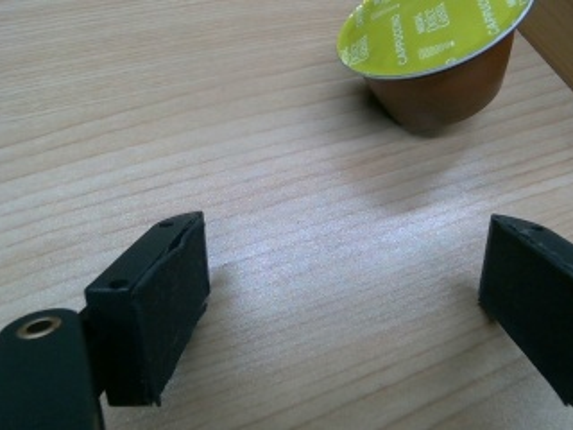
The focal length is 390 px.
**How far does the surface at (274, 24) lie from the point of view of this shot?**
approximately 6.4 in

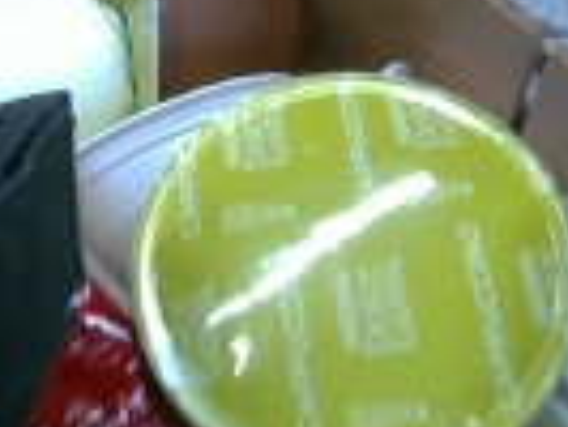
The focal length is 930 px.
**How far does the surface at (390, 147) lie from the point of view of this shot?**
approximately 4.6 in

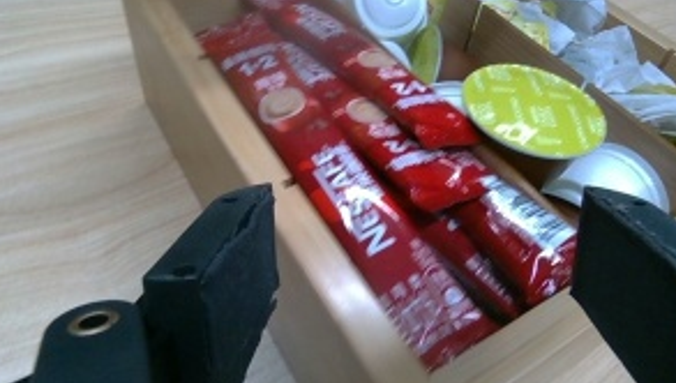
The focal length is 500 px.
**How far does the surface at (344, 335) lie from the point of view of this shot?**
approximately 4.8 in

